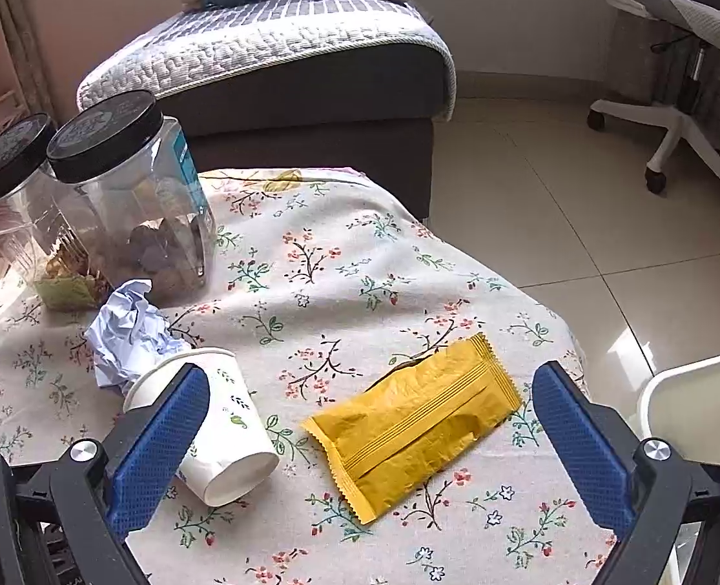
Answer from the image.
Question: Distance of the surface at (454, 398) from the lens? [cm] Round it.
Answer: That's 23 centimetres.

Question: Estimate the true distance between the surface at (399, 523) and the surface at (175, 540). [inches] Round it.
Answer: Around 5 inches, point to point.

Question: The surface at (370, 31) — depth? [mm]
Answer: Depth: 417 millimetres.

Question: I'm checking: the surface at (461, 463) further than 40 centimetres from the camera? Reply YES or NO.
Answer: NO.

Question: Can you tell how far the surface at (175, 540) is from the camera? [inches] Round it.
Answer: About 8 inches.

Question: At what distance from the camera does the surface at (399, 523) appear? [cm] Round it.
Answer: About 20 centimetres.

